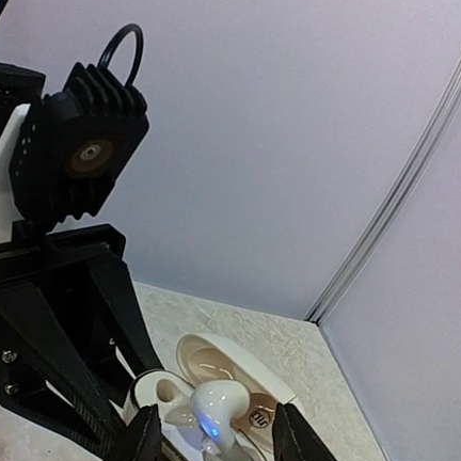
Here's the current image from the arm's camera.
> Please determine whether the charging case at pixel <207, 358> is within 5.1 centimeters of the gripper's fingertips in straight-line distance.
yep
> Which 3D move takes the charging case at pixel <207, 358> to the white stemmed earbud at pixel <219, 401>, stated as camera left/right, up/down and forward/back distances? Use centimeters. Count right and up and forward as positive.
0.4, -0.8, -1.8
